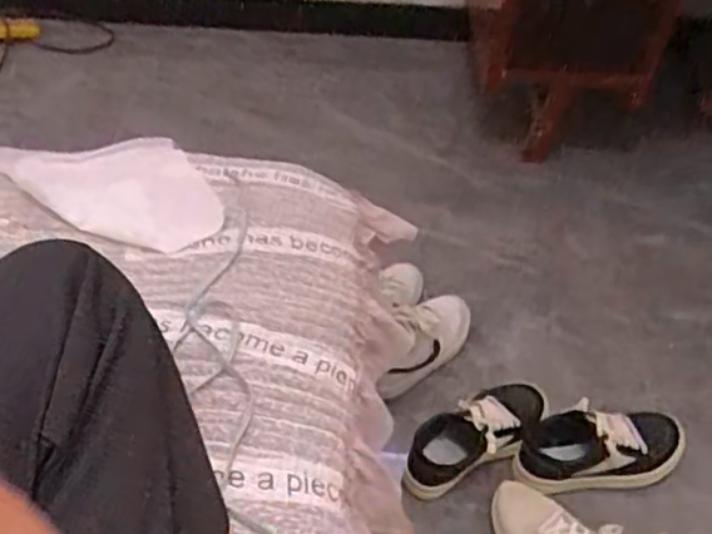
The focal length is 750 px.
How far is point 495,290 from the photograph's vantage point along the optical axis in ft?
4.663

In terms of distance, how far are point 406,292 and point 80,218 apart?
642 millimetres

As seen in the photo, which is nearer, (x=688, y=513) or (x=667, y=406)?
(x=688, y=513)

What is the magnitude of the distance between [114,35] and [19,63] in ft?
0.863

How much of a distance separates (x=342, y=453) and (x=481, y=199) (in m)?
1.043

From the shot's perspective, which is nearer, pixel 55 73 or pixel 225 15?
pixel 55 73

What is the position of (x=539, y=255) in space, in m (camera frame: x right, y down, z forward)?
(0.344, -0.022, 1.438)

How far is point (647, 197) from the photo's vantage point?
1.532 meters

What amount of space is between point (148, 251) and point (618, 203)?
3.670 feet

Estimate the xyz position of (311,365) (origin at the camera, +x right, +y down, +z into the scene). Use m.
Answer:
(-0.039, 0.085, 0.652)

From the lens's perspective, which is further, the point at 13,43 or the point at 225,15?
the point at 225,15

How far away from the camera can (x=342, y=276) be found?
0.738m

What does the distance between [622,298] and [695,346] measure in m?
0.146

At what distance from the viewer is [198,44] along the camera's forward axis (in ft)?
6.187

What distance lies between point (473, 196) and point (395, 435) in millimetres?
652

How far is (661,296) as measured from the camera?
54.97 inches

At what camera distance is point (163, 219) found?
2.355 feet

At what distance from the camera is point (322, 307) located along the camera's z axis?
697 mm

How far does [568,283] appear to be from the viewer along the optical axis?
55.17 inches

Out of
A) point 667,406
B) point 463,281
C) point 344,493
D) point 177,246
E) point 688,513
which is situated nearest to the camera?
point 344,493

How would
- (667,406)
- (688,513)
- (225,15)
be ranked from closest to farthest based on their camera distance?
(688,513), (667,406), (225,15)

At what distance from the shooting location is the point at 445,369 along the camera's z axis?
122.2 cm

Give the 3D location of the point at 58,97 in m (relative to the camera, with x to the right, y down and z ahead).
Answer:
(-0.701, -0.400, 1.741)
